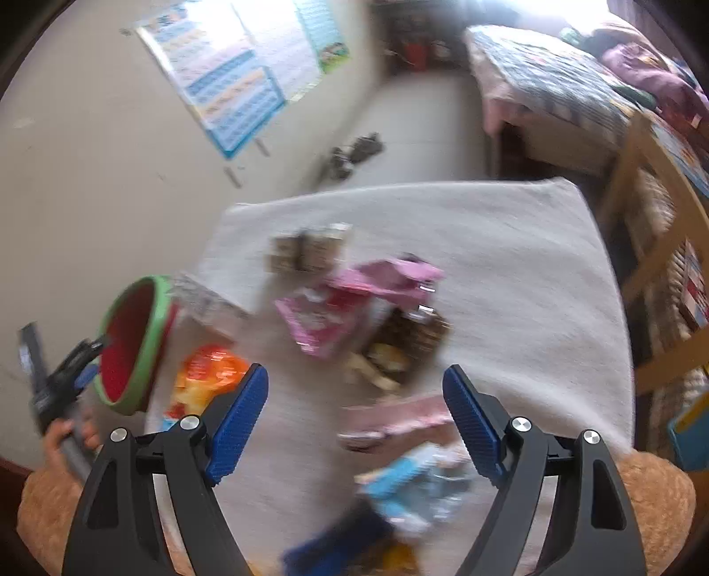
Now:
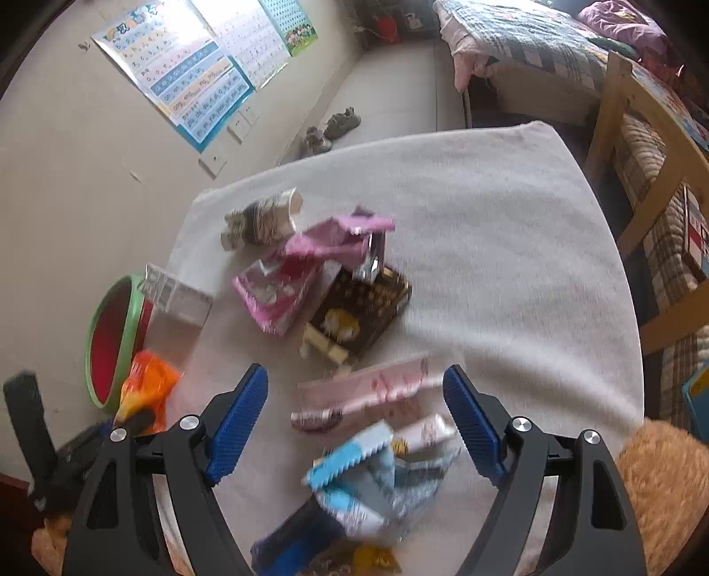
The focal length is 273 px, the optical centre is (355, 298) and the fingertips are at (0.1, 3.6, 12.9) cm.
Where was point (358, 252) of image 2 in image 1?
[415, 298]
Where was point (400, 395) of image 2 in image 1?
[439, 421]
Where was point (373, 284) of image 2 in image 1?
[417, 323]
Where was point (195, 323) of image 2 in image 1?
[232, 338]
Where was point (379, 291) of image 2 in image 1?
[420, 329]
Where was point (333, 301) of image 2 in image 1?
[382, 336]
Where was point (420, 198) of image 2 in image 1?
[457, 246]
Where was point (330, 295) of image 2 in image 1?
[381, 331]
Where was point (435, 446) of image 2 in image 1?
[465, 462]
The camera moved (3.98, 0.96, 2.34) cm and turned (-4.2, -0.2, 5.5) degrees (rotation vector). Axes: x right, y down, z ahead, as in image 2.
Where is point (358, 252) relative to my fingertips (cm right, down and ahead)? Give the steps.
Same point in image 1: (415, 298)
Lens distortion: small
Corrected for the turn = (415, 298) rotated by (4.2, 0.2, -5.5) degrees = (415, 272)
Shift in x = 415 − 358 = 57 px
Pixels from centre = 415 − 355 = 60 px
Depth = (focal length × move right − pixels from centre × move ahead) ÷ shift = (273 × 3.98 − 60 × 2.34) ÷ 57 = (1086.54 − 140.4) ÷ 57 = 946.14 ÷ 57 = 16.6 cm
Right of the camera = (x − centre x) × depth ÷ focal length = (358 − 355) × 16.6 ÷ 273 = 0.2 cm
Down from the camera = (y − centre y) × depth ÷ focal length = (252 − 298) × 16.6 ÷ 273 = -2.8 cm
From the fingertips = (right, down, depth) − fingertips = (0.2, -2.8, 16.6) − (0.1, 3.6, 12.9) = (0.1, -6.4, 3.7) cm
Between the fingers? no
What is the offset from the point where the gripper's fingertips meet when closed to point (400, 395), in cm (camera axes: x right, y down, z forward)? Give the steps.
Same point in image 1: (439, 421)
Lens distortion: too large to triangulate
Estimated depth ≈ 14.9 cm
Right of the camera ≈ 2.6 cm
Down from the camera ≈ 5.6 cm
From the fingertips = (right, down, depth) − fingertips = (2.6, 5.6, 14.9) − (0.1, 3.6, 12.9) = (2.5, 2.0, 2.0) cm
Between the fingers? no
